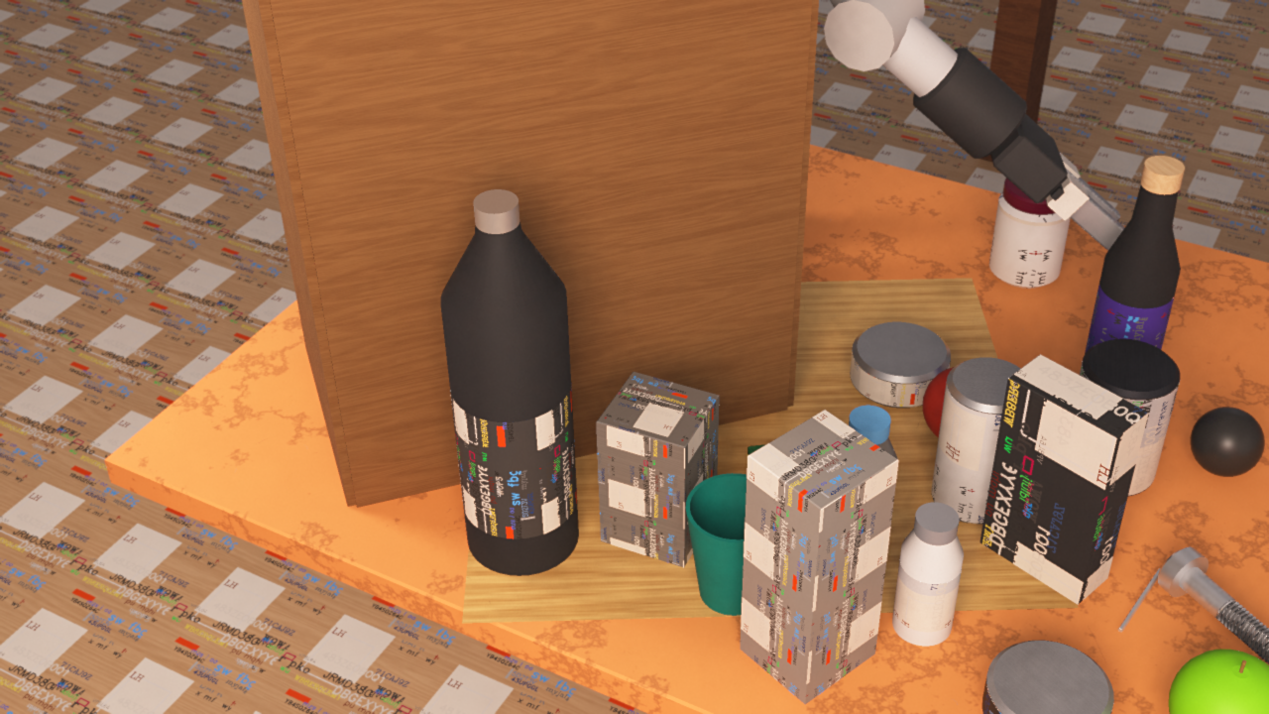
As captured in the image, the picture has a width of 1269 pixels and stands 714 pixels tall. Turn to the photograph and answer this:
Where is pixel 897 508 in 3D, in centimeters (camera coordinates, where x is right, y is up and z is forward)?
(21.0, -12.1, 125.7)

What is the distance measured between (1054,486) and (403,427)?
1.626 ft

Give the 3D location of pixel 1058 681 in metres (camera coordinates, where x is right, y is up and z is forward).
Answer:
(0.289, -0.221, 1.072)

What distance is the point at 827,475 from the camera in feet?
3.312

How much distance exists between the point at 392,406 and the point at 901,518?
0.411m

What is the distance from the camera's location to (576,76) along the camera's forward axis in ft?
3.591

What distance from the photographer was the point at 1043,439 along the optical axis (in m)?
1.123

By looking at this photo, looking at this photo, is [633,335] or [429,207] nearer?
[429,207]

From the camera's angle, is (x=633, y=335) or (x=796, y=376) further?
(x=796, y=376)

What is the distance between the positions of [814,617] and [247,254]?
1.836 meters

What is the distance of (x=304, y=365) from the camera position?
1413 mm

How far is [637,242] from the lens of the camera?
119.7 centimetres

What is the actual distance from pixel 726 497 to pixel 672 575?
80mm

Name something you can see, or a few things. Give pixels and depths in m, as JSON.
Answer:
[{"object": "ball", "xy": [1227, 441], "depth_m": 1.245}]

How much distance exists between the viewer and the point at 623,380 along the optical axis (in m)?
1.275

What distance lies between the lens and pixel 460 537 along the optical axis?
123.8cm

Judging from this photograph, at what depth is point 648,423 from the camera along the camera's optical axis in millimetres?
1152

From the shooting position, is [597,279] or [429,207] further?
[597,279]
